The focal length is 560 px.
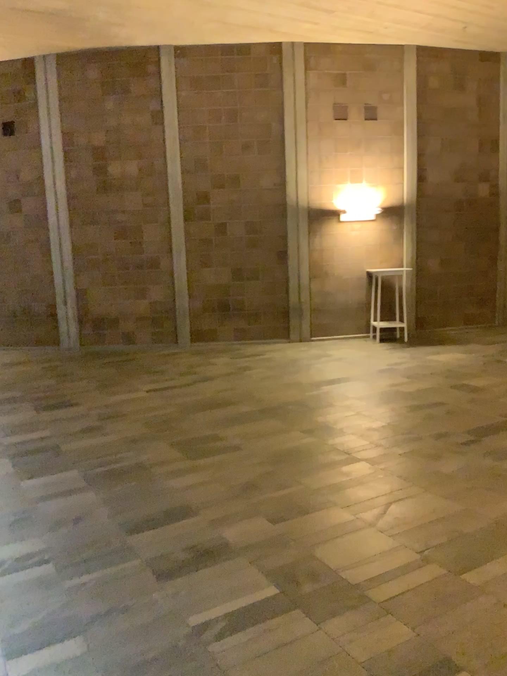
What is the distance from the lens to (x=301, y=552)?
290 centimetres

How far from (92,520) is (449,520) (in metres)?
2.06

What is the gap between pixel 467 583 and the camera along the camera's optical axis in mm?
2584

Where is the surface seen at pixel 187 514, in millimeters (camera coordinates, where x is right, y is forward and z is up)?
(-385, 3350, -1095)

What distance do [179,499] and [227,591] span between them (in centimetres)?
104

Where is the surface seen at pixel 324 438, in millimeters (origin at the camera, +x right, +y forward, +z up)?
(592, 4613, -881)

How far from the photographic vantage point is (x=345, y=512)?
3.31m

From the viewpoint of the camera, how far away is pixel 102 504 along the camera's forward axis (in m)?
3.54

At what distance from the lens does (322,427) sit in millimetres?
4875

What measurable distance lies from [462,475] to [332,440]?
1.08 meters

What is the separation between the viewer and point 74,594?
2.62 meters

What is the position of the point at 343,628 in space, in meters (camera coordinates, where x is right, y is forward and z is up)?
(0.37, 2.32, -1.22)

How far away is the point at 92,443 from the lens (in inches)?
183

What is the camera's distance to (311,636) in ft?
7.48

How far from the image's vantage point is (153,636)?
2309 mm
